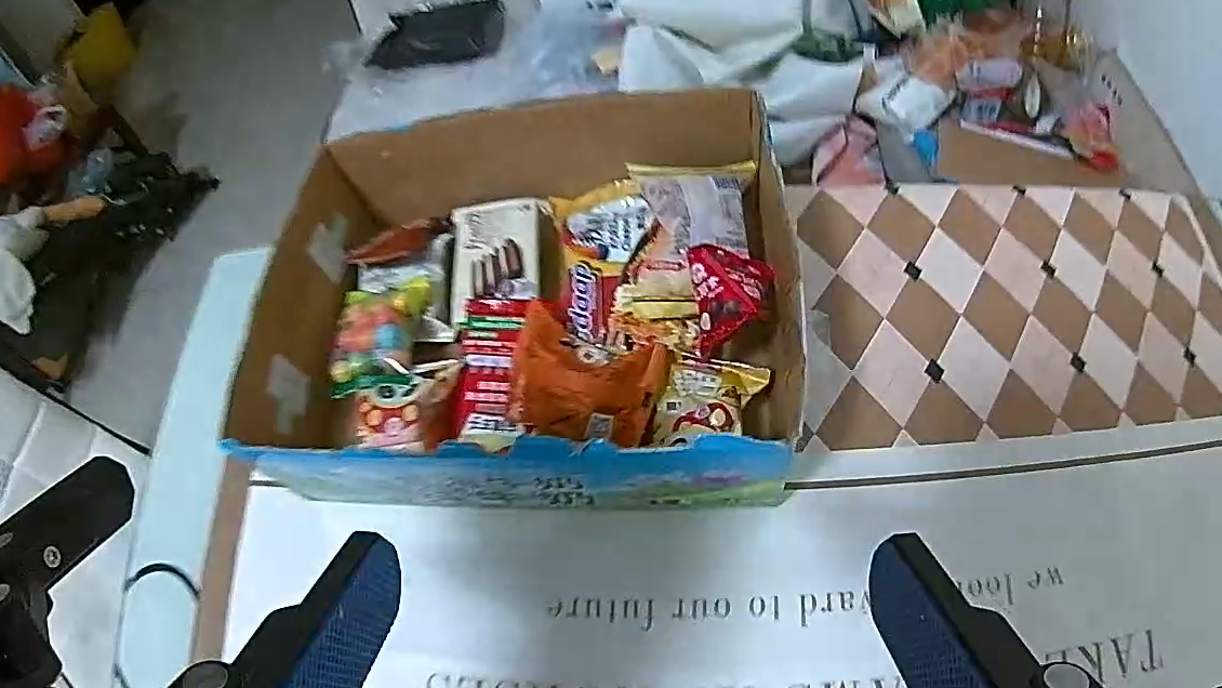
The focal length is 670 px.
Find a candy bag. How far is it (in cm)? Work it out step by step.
Pixel: (573, 388)
Opposite edges: (516, 360), (653, 408)
Span in pixels = sqrt((653 - 516)^2 + (408 - 360)^2) = 145 px
True span ≈ 8.3 cm
Depth = focal length * true span / span in pixels = 670 * 8.3 / 145 = 38.4 cm
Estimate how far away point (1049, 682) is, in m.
0.07
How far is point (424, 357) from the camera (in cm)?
43.9
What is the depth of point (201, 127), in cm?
184.6
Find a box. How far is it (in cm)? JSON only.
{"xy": [369, 183], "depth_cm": 47.4}
